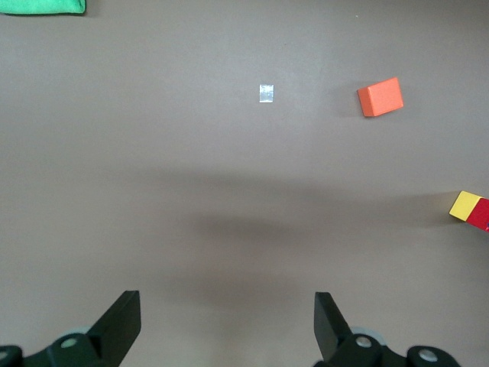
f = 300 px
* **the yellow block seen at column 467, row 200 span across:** 35 mm
